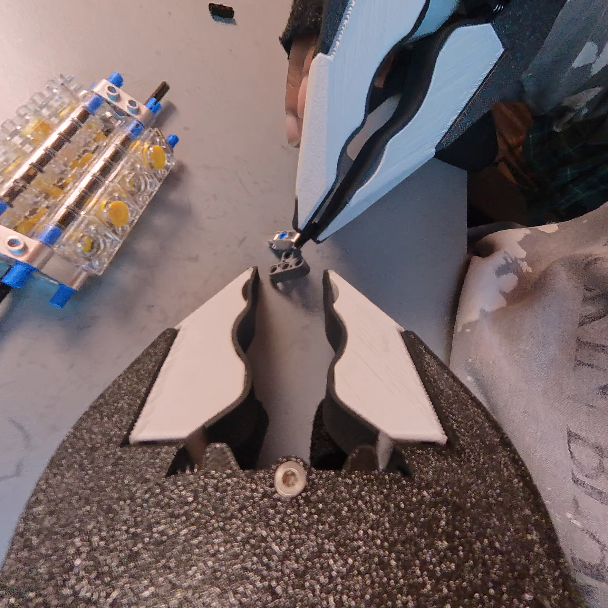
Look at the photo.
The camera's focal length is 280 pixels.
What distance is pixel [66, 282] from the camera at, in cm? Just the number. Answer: 10.1
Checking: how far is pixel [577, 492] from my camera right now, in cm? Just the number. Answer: 15.1
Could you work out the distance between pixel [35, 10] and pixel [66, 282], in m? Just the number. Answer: 0.136
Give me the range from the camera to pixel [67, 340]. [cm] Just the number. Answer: 10.8
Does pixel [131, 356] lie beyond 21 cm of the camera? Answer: no
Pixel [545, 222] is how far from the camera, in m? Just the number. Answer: 1.608
